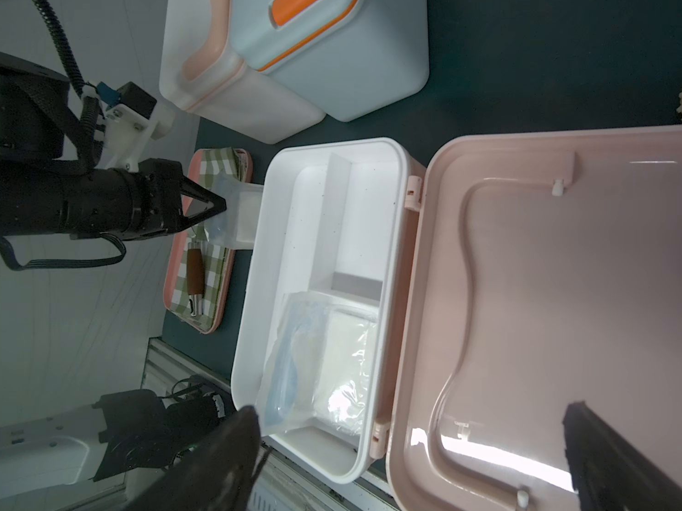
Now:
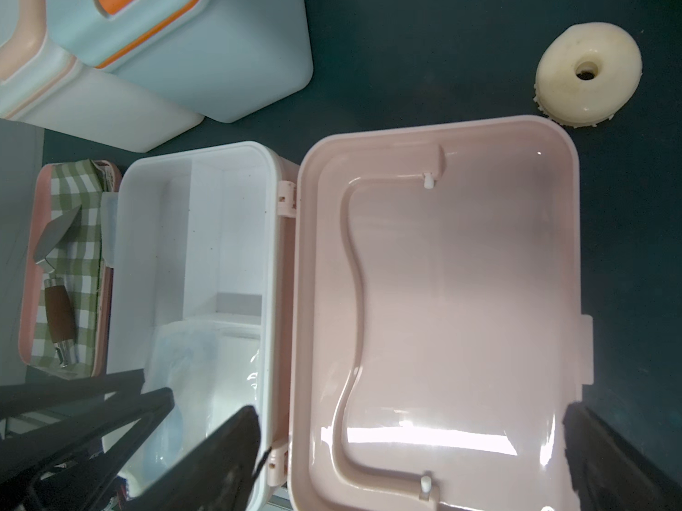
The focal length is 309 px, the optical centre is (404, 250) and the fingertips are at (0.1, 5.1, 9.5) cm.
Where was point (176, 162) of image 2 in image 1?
[315, 153]
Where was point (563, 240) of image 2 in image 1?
out of view
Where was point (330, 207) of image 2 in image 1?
[451, 205]
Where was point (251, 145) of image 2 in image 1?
[385, 141]
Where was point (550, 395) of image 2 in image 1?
out of view
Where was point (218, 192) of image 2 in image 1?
[344, 182]
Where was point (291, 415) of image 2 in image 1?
[396, 397]
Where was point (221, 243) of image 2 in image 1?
[342, 227]
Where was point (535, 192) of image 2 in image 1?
out of view
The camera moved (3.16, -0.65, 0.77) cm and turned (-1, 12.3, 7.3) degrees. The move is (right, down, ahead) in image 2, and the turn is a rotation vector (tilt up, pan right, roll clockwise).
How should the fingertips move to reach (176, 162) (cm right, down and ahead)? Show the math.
In image 1: (315, 153)
Lens distortion: small
With the camera's turn undone = (315, 153) rotated by (1, -12.3, -7.3) degrees = (223, 155)
Parallax in x = 223 - 176 = 47 px
Pixels from centre = 223 - 404 = -181 px
Depth = (focal length * move right - pixels from centre * move ahead) / parallax = (309 * 3.16 - (-181) * 0.77) / 47 = (976.44 - (-139.37)) / 47 = 1115.81 / 47 = 23.7 cm
Right of the camera: about -17.6 cm
Down from the camera: about -6.3 cm
From the fingertips = (right, down, depth) - fingertips = (-17.6, -6.3, 23.7) - (0.1, 5.1, 9.5) = (-17.7, -11.4, 14.2) cm
Between the fingers? no
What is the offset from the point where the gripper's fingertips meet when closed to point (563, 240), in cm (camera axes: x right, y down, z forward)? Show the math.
In image 1: out of view, so can't triangulate
Estimated depth: about 16.4 cm
Right of the camera = (x - centre x) * depth / focal length = (563 - 404) * 16.4 / 309 = 8.4 cm
Down from the camera = (y - centre y) * depth / focal length = (240 - 250) * 16.4 / 309 = -0.5 cm
From the fingertips = (right, down, depth) - fingertips = (8.4, -0.5, 16.4) - (0.1, 5.1, 9.5) = (8.3, -5.6, 6.9) cm
Between the fingers? no
